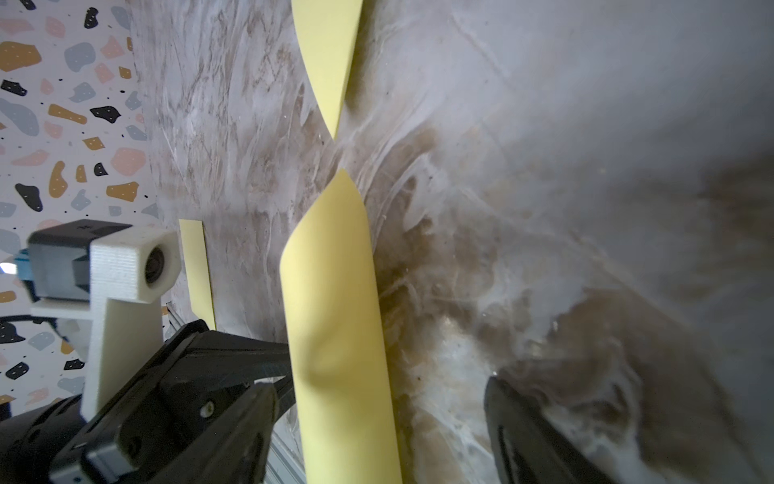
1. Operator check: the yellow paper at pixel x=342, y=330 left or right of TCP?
left
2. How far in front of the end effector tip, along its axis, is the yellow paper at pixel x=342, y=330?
approximately 1.4 centimetres
